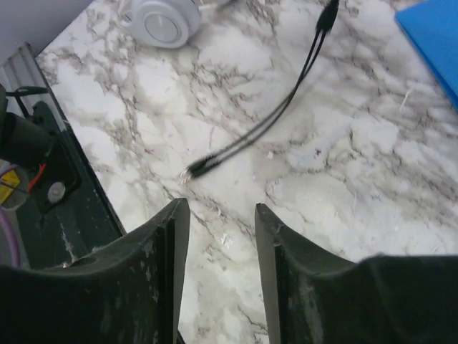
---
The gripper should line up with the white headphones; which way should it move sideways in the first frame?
Left.
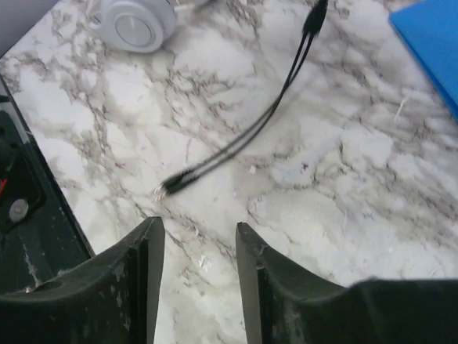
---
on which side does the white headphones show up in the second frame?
Left.
